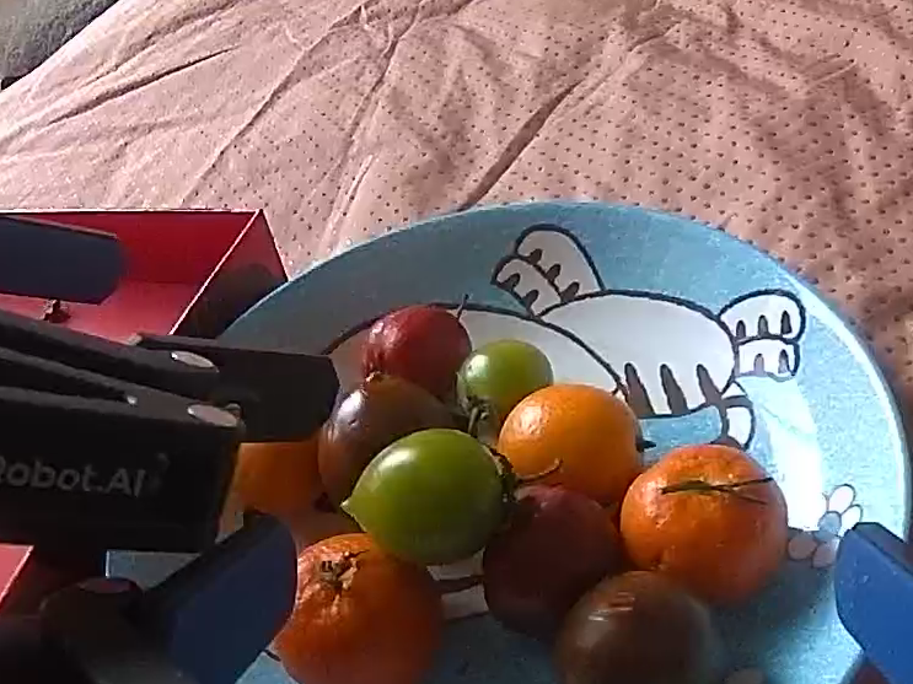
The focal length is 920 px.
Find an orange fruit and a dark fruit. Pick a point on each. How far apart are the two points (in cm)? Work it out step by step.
Orange fruit: at (702, 522), depth ~ 19.5 cm
Dark fruit: at (558, 544), depth ~ 19.9 cm
Difference in the image plane ~ 3.2 cm
Depth difference = 19.9 - 19.5 = 0.4 cm
Distance = sqrt(difference in the image plane**2 + depth difference**2) = sqrt(3.2**2 + 0.4**2) = 3.2 cm
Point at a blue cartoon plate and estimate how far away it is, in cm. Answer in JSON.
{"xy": [661, 311], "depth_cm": 27.4}
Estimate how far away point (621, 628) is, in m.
0.174
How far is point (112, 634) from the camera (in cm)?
7.7
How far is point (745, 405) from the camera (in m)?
0.249
